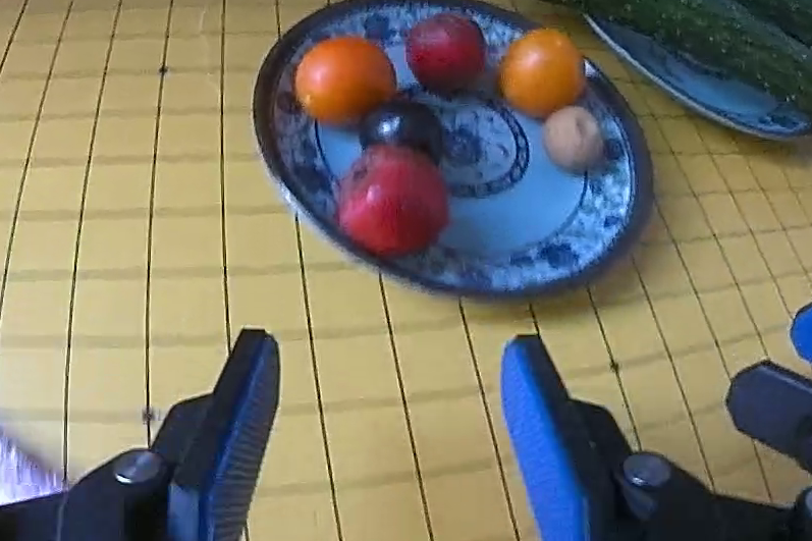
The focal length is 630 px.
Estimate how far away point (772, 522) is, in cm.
6.2
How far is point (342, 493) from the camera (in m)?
0.149
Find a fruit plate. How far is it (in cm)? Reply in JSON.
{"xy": [533, 229], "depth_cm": 20.8}
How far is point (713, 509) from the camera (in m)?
0.064
